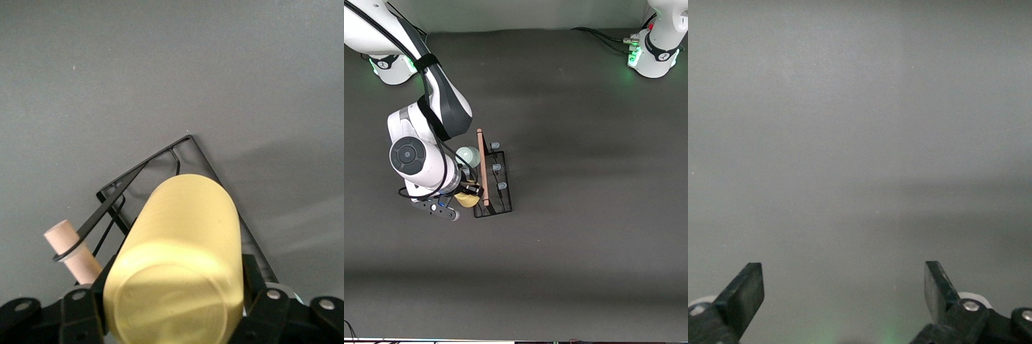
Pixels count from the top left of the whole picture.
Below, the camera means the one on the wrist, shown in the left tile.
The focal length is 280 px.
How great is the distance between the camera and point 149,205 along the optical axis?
0.16 m

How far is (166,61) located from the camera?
29.1 centimetres

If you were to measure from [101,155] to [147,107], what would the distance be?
0.08m

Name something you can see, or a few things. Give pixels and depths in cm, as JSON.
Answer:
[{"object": "yellow cup", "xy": [179, 243], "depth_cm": 11.1}]

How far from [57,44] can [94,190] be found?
0.16m

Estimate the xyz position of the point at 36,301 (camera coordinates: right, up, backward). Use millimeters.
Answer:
(-55, -53, -117)

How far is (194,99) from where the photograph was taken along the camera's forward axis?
29.8 centimetres

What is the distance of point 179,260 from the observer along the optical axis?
0.353ft

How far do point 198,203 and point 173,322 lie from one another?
0.06 meters

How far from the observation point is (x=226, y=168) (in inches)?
12.38

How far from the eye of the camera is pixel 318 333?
9.3cm

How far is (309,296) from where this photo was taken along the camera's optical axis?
1.140 ft

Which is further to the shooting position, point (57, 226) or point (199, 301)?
point (57, 226)

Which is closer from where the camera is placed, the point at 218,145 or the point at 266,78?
the point at 266,78

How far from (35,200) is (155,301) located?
0.30 metres

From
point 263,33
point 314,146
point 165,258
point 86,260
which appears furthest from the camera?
point 314,146

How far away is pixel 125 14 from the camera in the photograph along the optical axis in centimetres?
28.4

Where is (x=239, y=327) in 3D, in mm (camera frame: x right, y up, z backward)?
(21, -50, -86)
